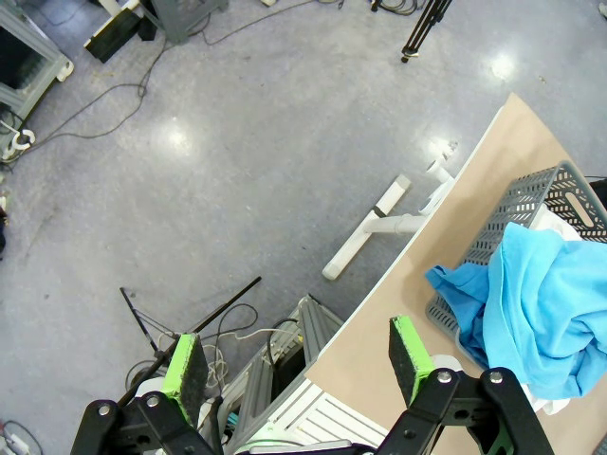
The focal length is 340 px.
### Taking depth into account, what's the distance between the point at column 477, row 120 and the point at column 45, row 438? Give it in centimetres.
roughly 290.2 cm

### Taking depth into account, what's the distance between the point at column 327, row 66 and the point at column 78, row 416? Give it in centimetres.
roughly 211.0 cm

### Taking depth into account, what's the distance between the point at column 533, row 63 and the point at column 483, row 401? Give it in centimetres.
roughly 204.7 cm

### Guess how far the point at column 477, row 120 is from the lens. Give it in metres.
About 1.395 m.

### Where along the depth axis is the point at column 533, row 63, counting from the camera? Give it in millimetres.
The point at column 533, row 63 sits about 1423 mm away.

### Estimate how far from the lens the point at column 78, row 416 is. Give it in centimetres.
Roughly 132.1 cm from the viewpoint.

